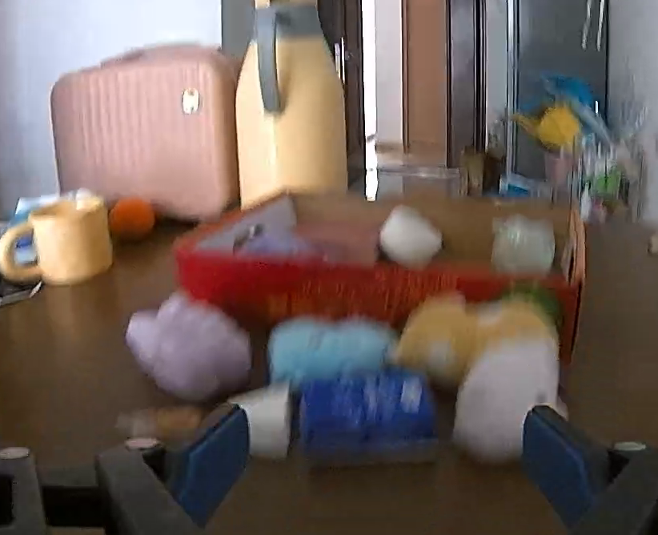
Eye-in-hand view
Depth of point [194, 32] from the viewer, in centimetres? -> It's about 294.6 centimetres away.
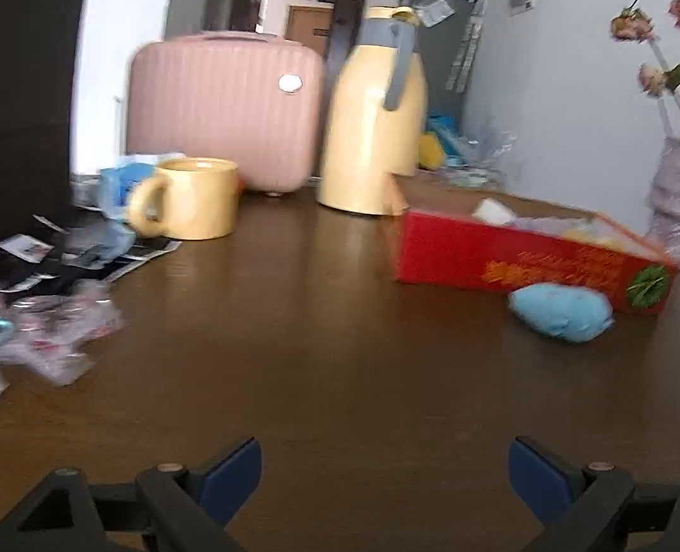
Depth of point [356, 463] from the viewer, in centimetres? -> It's about 22.3 centimetres away.
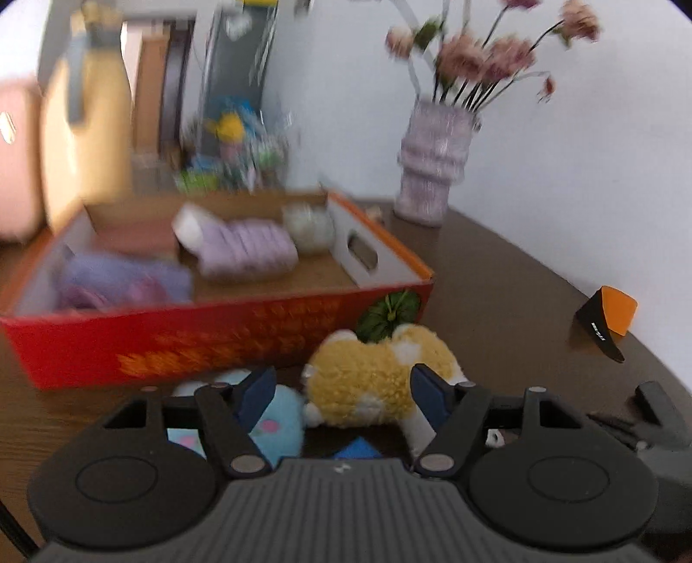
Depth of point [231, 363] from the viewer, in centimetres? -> It's about 21.4 centimetres away.
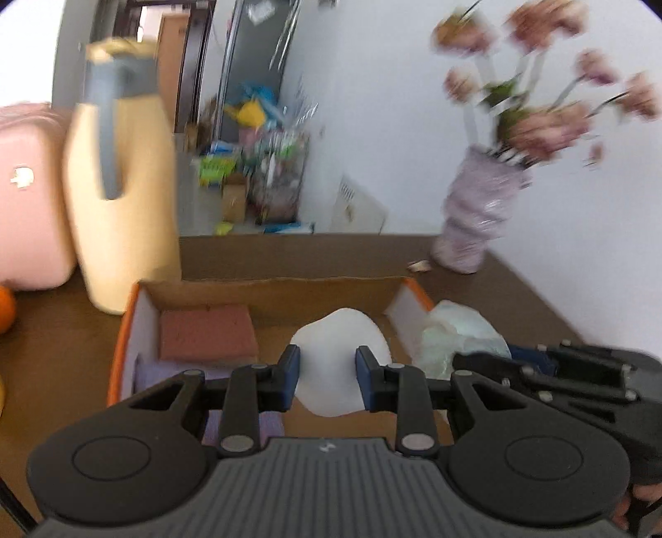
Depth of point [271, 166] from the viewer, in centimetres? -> It's about 193.4 centimetres away.
